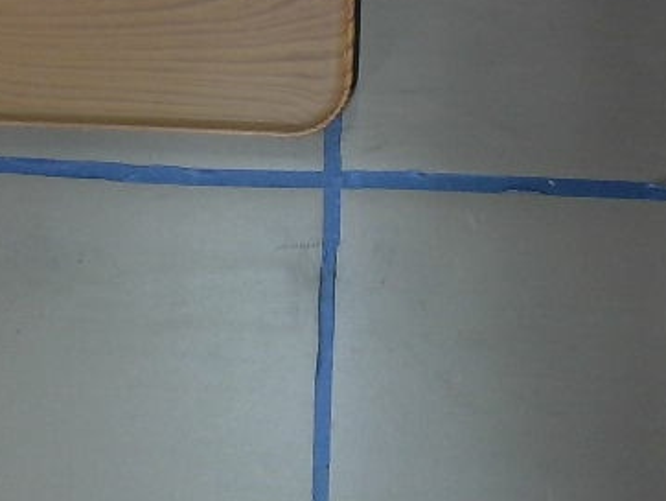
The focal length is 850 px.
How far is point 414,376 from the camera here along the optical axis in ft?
1.624

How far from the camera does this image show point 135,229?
1.632 ft

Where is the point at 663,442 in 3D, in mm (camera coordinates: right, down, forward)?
(191, 111, 488)

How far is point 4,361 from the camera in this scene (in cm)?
51.6

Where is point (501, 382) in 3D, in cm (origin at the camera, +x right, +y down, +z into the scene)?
(9.8, 7.6, 49.1)

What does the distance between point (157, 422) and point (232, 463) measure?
52 millimetres

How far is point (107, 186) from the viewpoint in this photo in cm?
49.5

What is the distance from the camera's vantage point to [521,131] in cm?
47.1

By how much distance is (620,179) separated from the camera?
0.470 metres

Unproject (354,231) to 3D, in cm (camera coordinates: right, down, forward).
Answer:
(1.2, -1.1, 48.6)

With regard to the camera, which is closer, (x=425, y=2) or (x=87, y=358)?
(x=425, y=2)

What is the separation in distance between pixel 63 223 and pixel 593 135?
0.306 metres

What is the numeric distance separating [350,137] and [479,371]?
0.504ft

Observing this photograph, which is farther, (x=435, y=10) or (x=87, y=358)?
(x=87, y=358)

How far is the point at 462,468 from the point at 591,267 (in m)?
0.140

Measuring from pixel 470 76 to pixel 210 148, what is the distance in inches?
5.94

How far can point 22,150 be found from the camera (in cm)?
49.7

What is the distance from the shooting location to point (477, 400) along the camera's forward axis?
494mm

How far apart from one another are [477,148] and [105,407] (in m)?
0.268

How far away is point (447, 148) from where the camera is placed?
47.6cm
